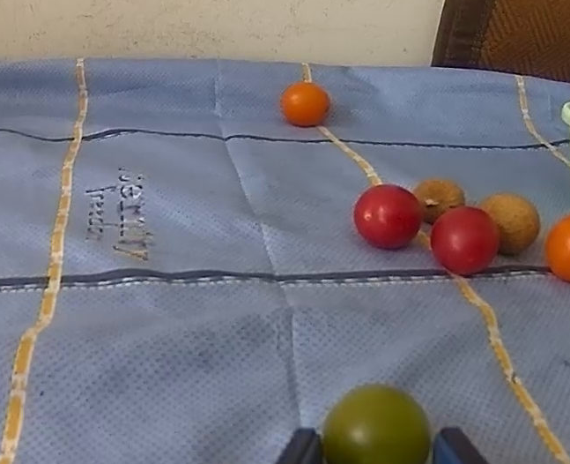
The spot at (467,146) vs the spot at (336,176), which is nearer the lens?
the spot at (336,176)
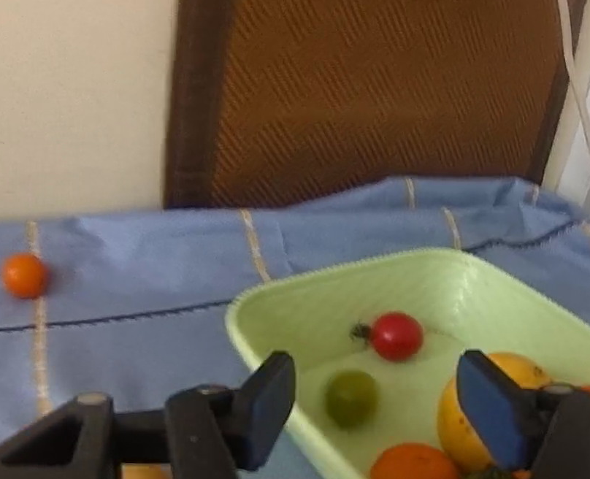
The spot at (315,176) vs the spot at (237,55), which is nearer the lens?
the spot at (237,55)
